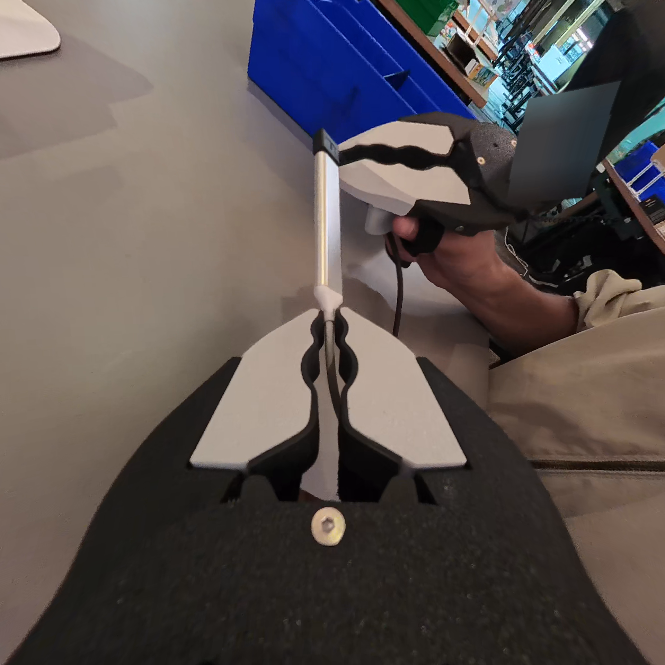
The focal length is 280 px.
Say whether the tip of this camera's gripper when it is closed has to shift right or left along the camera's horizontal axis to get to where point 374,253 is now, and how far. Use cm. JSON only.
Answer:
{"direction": "right", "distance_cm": 5.1}

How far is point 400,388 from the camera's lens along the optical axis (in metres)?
0.083

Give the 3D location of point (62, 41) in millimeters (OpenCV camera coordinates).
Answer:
(-226, -243, 233)

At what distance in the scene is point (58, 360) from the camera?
0.148 metres

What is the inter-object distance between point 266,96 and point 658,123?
3765 mm

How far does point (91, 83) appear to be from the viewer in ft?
0.755

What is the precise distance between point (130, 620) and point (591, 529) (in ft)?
1.056

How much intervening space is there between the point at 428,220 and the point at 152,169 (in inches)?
8.67

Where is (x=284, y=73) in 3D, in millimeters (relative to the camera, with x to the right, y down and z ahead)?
(-56, -302, 326)

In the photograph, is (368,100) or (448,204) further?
(368,100)

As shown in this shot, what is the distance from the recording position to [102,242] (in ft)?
0.600

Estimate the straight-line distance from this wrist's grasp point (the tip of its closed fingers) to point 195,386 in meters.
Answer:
0.100

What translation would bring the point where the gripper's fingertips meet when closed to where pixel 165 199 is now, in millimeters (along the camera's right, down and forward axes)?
(-130, -95, 76)

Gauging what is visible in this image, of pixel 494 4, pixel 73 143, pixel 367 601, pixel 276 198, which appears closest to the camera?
pixel 367 601

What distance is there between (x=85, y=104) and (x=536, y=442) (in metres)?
0.507

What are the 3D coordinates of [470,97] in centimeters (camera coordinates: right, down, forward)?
(63.4, -107.9, 128.2)

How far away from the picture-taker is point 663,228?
151.4 centimetres

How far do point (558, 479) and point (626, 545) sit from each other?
0.063m

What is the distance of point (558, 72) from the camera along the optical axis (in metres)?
4.563

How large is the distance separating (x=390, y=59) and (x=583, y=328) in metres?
0.467

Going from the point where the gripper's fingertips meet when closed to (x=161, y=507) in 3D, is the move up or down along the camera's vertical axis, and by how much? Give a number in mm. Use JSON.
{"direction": "down", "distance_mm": 44}

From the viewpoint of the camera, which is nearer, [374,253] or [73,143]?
[73,143]

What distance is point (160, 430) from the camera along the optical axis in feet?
0.230

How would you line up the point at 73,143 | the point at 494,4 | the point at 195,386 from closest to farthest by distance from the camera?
the point at 195,386
the point at 73,143
the point at 494,4

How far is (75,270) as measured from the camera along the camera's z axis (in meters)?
0.169

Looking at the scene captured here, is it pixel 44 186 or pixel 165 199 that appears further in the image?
pixel 165 199

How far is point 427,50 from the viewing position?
1222 millimetres
